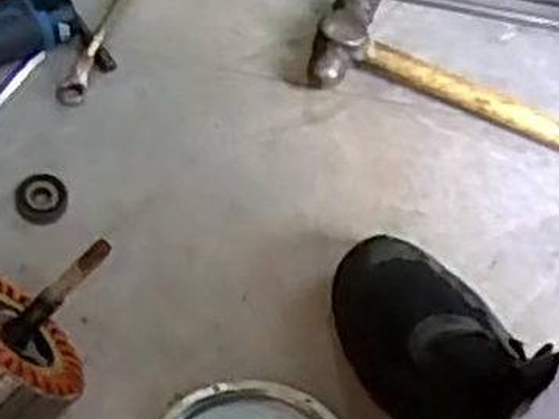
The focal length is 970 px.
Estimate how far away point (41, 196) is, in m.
0.726
